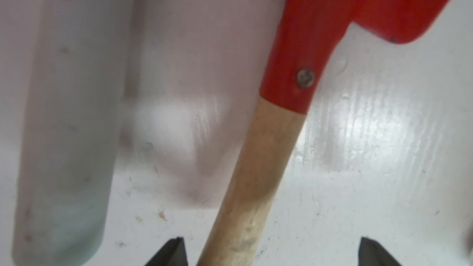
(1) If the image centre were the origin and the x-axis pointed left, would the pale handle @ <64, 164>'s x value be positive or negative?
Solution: Positive
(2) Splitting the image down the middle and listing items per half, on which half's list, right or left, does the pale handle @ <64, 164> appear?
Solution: Left
